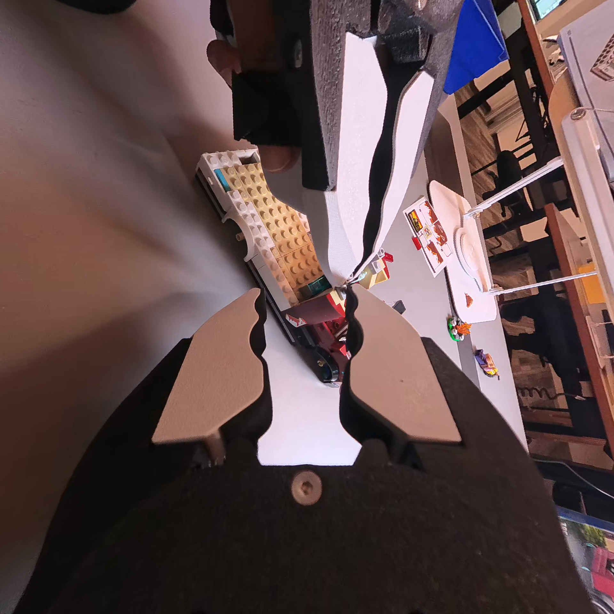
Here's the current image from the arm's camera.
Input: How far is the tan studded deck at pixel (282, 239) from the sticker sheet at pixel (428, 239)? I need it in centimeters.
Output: 26 centimeters
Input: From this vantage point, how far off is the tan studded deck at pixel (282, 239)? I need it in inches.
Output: 7 inches
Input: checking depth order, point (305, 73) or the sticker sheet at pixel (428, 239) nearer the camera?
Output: point (305, 73)
